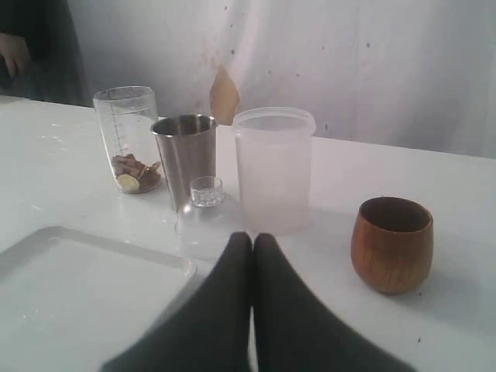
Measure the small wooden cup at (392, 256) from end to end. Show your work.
Real size ~ 9.6 cm
Edges: (392, 197), (392, 294)
Apparent size = 294 - 197 = 97 px
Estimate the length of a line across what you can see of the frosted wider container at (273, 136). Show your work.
Real size ~ 8.9 cm
Edges: (238, 170), (310, 170)
Apparent size = 310 - 238 = 72 px
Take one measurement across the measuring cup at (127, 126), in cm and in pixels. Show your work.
Real size ~ 16.1 cm
Edges: (122, 87), (137, 192)
Apparent size = sqrt((137 - 122)**2 + (192 - 87)**2) = 106 px
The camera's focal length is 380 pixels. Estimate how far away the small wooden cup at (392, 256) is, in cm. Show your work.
Depth = focal length * real size / apparent size = 380 * 9.6 / 97 = 37.6 cm
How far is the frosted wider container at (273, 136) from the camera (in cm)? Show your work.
Depth = focal length * real size / apparent size = 380 * 8.9 / 72 = 47.0 cm
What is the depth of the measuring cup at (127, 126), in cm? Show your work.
Depth = focal length * real size / apparent size = 380 * 16.1 / 106 = 57.7 cm
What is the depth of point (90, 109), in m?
1.07
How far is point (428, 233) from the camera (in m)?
0.35
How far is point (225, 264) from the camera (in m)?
0.10
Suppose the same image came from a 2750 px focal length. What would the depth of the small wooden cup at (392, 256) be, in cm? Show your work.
Depth = focal length * real size / apparent size = 2750 * 9.6 / 97 = 272.2 cm
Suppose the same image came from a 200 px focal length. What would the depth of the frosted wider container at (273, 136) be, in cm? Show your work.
Depth = focal length * real size / apparent size = 200 * 8.9 / 72 = 24.7 cm
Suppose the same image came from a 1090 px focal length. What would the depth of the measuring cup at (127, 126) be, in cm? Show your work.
Depth = focal length * real size / apparent size = 1090 * 16.1 / 106 = 165.6 cm
